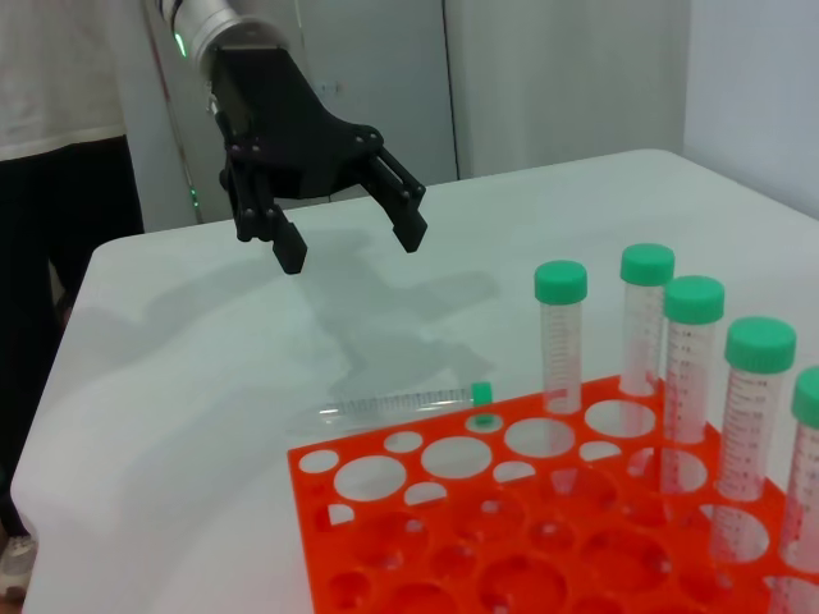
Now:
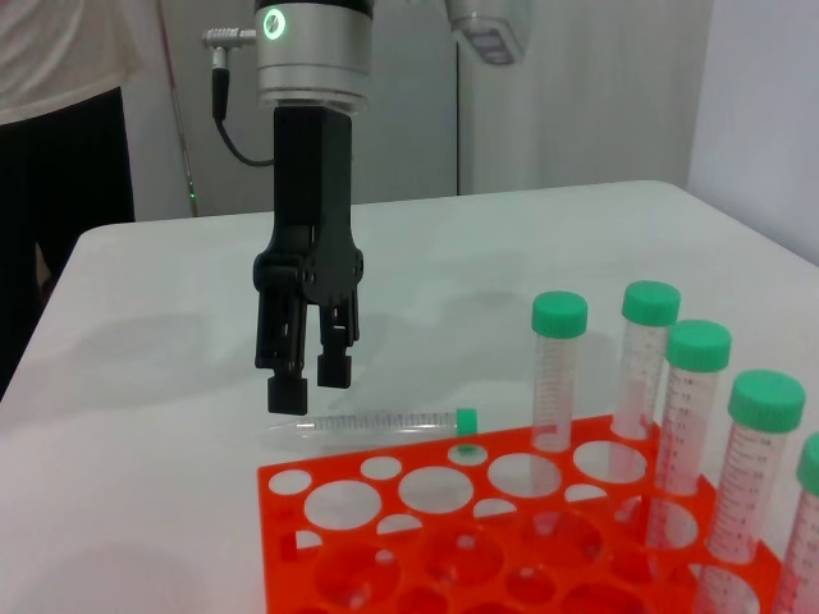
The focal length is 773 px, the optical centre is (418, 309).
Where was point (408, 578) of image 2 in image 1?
[437, 539]
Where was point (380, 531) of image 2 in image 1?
[407, 499]
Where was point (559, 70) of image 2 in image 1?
[548, 48]
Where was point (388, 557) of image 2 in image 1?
[417, 527]
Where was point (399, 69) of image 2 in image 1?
[390, 61]
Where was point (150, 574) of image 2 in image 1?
[194, 560]
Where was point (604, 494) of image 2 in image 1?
[617, 449]
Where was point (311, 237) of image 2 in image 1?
moved
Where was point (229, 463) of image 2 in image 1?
[258, 452]
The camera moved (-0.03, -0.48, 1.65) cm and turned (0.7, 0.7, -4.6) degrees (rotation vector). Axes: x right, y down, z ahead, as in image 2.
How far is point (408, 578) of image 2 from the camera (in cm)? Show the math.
Same point in image 1: (437, 539)
Lens distortion: small
With the camera's turn undone = (437, 539) rotated by (-0.7, -0.7, 4.6) degrees = (409, 550)
Parallax in y = 550 − 578 = -28 px
Pixels from centre = 550 − 309 = 241 px
Depth = (focal length × move down − pixels from centre × move ahead) ÷ parallax = (773 × (-0.48) − 241 × 1.65) ÷ (-28) = (-371.04 − 397.65) ÷ (-28) = -768.69 ÷ (-28) = 27.5 cm
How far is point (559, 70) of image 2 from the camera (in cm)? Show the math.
Same point in image 1: (548, 48)
Lens distortion: small
With the camera's turn undone = (548, 48) rotated by (-0.7, -0.7, 4.6) degrees = (558, 70)
Parallax in x = 558 − 559 = -1 px, too small to triangulate
Depth ≈ 132.0 cm
